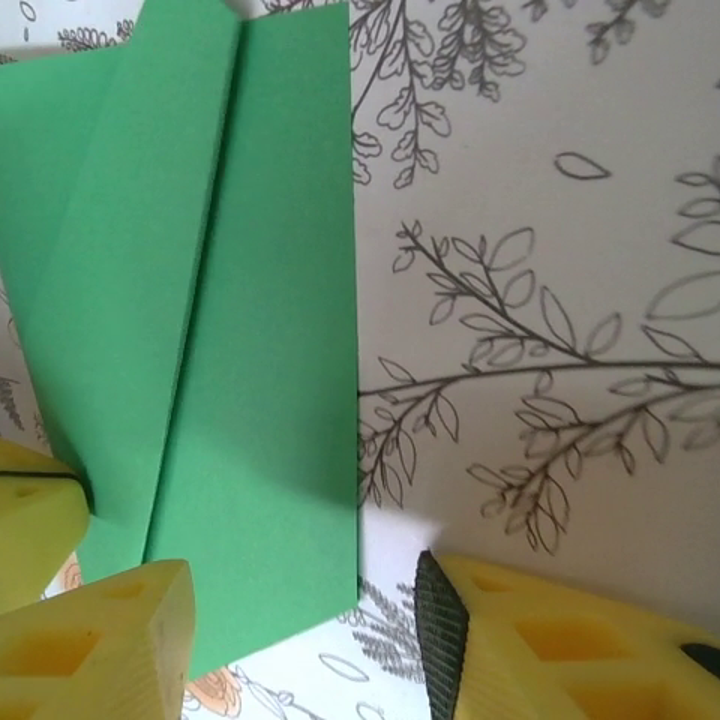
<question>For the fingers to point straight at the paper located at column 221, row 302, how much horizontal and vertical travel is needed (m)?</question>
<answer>0.015 m to the left and 0.038 m up to line up with the paper located at column 221, row 302.</answer>
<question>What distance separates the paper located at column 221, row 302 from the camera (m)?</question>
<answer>0.100 m, roughly.</answer>
